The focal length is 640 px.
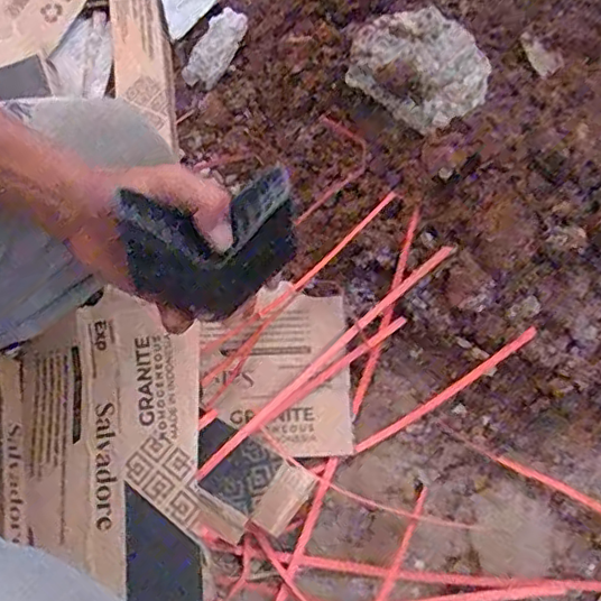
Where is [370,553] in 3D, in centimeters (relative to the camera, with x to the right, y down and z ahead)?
(6.8, 24.9, 64.0)

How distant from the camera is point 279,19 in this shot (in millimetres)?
797

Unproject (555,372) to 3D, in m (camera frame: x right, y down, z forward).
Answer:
(0.260, 0.074, 0.673)

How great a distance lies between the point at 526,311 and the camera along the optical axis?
0.67 meters

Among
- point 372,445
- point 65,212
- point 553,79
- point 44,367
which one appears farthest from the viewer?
point 553,79

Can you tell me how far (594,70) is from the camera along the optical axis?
817mm

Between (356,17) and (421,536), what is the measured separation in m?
0.55

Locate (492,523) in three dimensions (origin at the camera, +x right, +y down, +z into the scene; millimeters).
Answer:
(191, 223, 658)

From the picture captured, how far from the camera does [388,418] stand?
710 mm

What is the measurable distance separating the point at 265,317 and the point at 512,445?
0.29m

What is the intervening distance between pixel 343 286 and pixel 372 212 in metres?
0.09

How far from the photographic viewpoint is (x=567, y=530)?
0.66m

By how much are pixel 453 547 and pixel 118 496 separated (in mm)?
330

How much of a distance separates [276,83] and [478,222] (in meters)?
0.30

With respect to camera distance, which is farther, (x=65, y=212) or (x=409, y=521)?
(x=409, y=521)

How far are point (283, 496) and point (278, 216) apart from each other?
316 millimetres

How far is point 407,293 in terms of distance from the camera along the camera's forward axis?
70.4 cm

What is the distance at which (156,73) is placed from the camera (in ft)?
2.77

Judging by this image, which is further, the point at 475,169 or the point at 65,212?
the point at 475,169

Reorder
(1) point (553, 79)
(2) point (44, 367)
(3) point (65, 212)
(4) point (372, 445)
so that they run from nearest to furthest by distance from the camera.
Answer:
(3) point (65, 212) → (2) point (44, 367) → (4) point (372, 445) → (1) point (553, 79)

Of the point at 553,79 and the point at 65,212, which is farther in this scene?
the point at 553,79

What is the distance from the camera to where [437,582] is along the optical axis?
2.068 feet

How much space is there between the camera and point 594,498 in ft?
2.20
